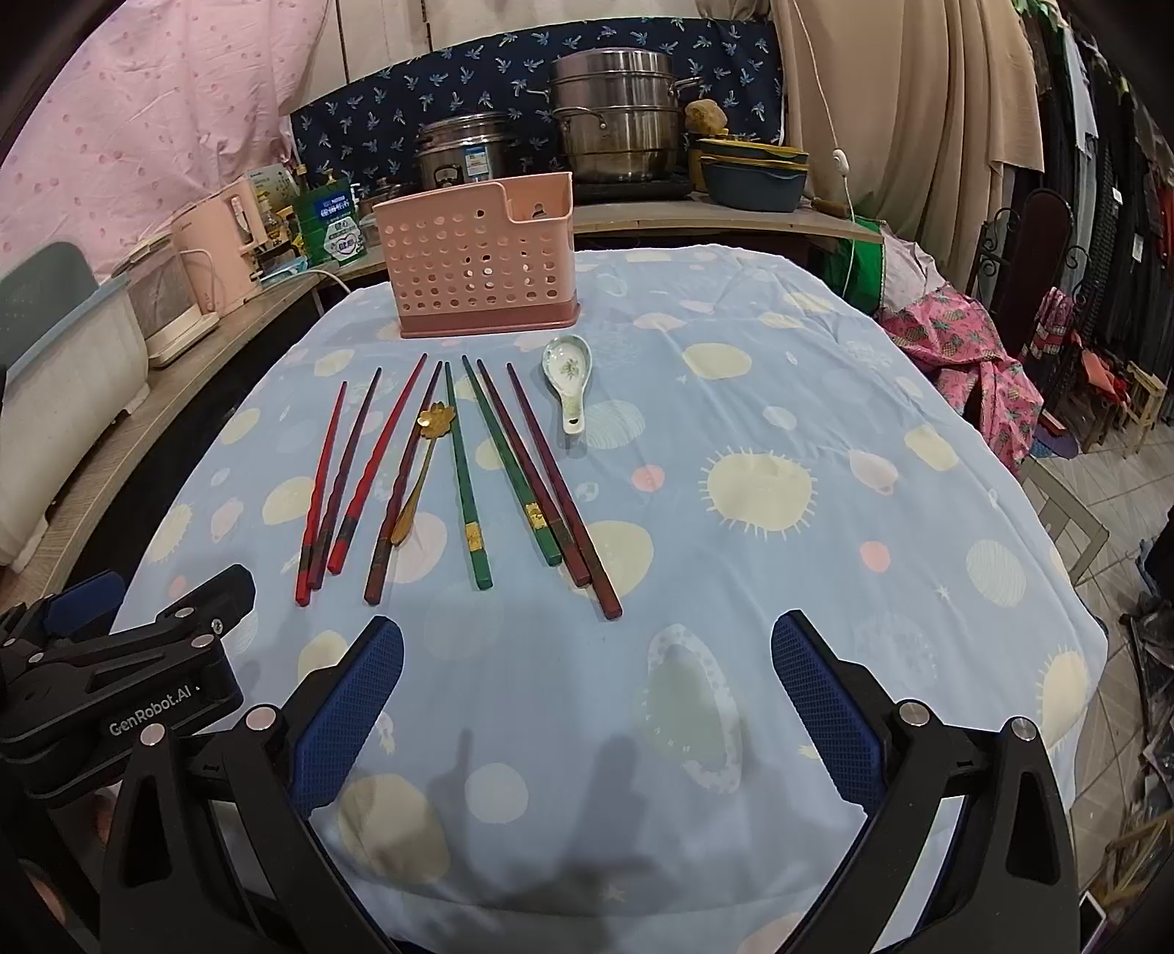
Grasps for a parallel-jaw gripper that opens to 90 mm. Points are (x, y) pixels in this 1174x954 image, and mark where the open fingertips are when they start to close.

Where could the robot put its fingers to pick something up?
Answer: [[531, 378], [605, 373]]

